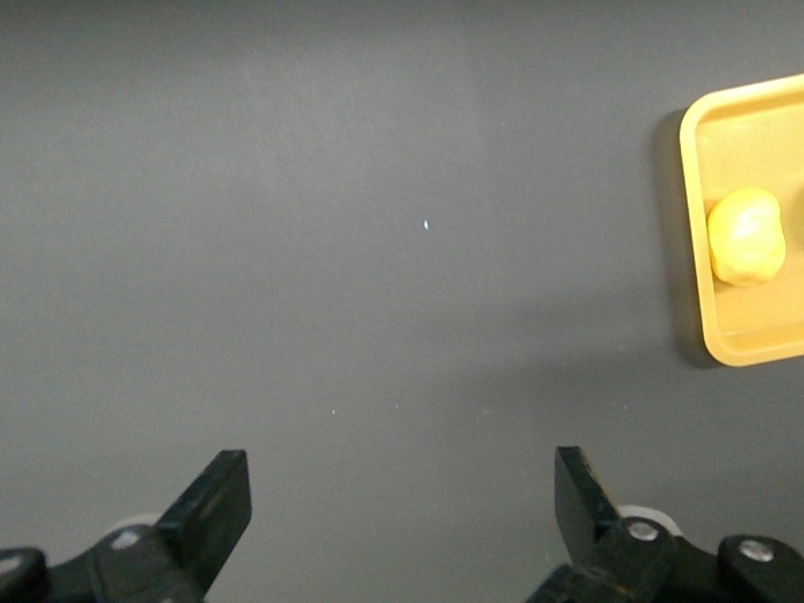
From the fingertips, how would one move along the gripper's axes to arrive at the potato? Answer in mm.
That's 291 mm to the right, 78 mm up and 316 mm forward.

